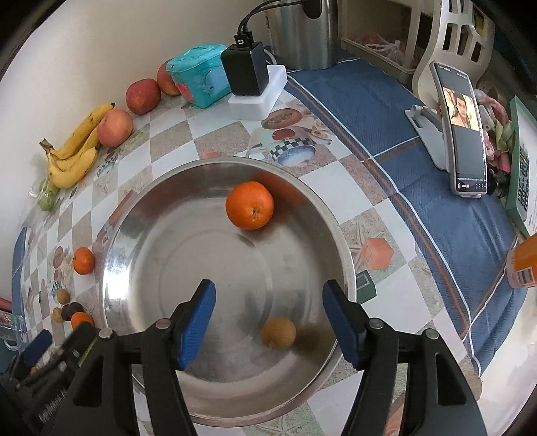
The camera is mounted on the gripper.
Seen from the camera, the orange lies at a depth of sixteen centimetres.
The orange measures four centimetres across.
For the small brown fruit versus the charger block, the deeper object is the charger block.
The estimated depth of the steel bowl from the camera is nineteen centimetres.
Along the camera's viewing axis, the stand is nineteen centimetres out.
